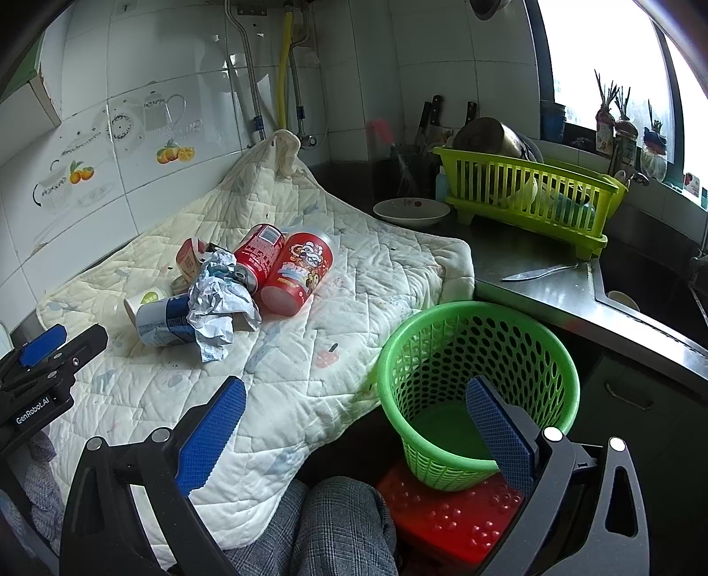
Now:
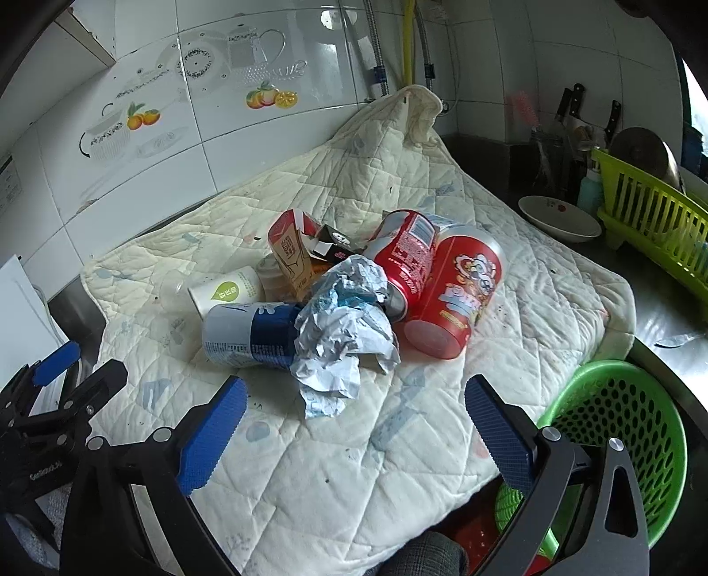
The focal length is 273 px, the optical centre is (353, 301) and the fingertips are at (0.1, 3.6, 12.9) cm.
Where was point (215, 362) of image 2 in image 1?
[146, 343]
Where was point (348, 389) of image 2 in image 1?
[225, 335]
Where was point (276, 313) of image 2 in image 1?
[181, 298]
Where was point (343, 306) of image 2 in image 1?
[211, 277]
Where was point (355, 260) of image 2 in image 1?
[219, 252]
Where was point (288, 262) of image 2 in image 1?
[189, 272]
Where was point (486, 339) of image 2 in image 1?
[325, 299]
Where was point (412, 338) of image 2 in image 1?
[270, 306]
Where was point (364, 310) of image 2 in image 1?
[228, 283]
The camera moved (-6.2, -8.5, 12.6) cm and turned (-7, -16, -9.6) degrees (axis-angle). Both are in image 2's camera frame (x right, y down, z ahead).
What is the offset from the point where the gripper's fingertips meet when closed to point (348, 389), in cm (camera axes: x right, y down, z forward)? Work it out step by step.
Match in image 1: (225, 335)
Lens distortion: small
With the camera's turn undone = (225, 335) rotated by (7, 16, 9.6) degrees = (308, 286)
Shift in y = 286 - 389 = -103 px
Pixels from centre = 286 - 301 = -15 px
Depth = (focal length × move down - pixels from centre × move ahead) / shift = (273 × (-8.5) - (-15) × 12.6) / (-103) = (-2320.5 - (-189)) / (-103) = -2131.5 / (-103) = 20.7 cm
Right of the camera ≈ -0.4 cm
Down from the camera ≈ 6.9 cm
From the fingertips = (right, down, depth) - fingertips = (-0.4, 6.9, 20.7) - (0.1, 3.6, 12.9) = (-0.5, 3.3, 7.8) cm
Between the fingers? no
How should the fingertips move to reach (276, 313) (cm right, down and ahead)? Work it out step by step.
Match in image 1: (181, 298)
Lens distortion: too large to triangulate
Estimated depth ≈ 22.7 cm
Right of the camera = (x - centre x) × depth / focal length = (276 - 353) × 22.7 / 273 = -6.4 cm
Down from the camera = (y - centre y) × depth / focal length = (313 - 301) × 22.7 / 273 = 1.0 cm
From the fingertips = (right, down, depth) - fingertips = (-6.4, 1.0, 22.7) - (0.1, 3.6, 12.9) = (-6.5, -2.6, 9.8) cm
Between the fingers? no
